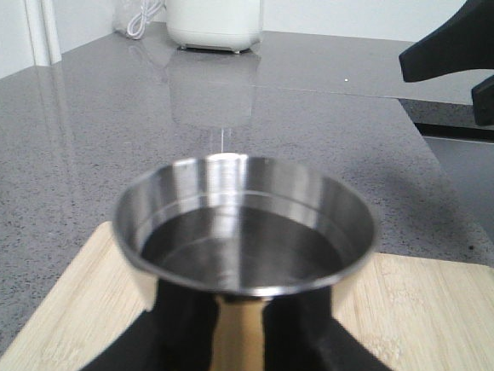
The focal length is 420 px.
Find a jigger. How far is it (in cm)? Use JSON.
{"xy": [247, 239], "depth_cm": 10.1}
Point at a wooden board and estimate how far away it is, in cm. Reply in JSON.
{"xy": [428, 315], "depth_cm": 24.7}
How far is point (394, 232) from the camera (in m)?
0.351
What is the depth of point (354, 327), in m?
0.235
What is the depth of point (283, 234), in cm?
9.6
